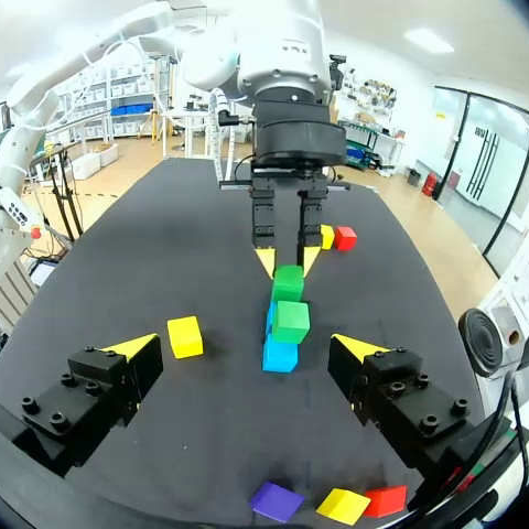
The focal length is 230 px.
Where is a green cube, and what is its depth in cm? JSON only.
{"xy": [292, 322], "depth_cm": 20.2}
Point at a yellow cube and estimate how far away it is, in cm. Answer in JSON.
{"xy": [184, 331], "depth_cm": 21.0}
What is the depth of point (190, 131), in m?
2.544
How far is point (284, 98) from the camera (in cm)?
16.4
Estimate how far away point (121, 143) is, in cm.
336.7
